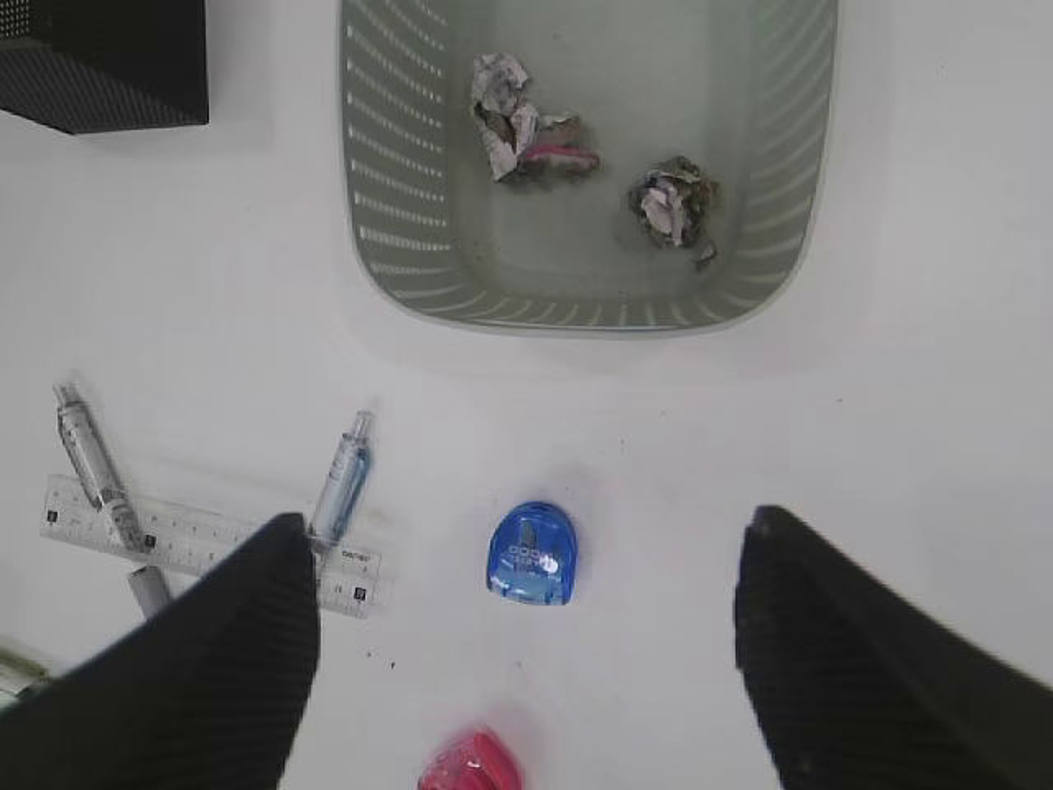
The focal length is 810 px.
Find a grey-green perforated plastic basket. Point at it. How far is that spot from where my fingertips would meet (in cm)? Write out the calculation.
Where the fingertips would meet: pixel (522, 533), depth ≈ 12.1 cm
Grey-green perforated plastic basket: pixel (721, 83), depth ≈ 33.3 cm
Forward = object depth − fingertip depth = 33.3 − 12.1 = 21.2 cm
Right of the fingertips ≈ 8.0 cm
Down from the fingertips ≈ -14.0 cm
Distance = √(forward² + right² + down²) = √(21.2² + 8.0² + (-14.0)²) = 26.6 cm
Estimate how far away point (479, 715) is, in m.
0.36
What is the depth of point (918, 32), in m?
0.32
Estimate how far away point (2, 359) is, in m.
0.39
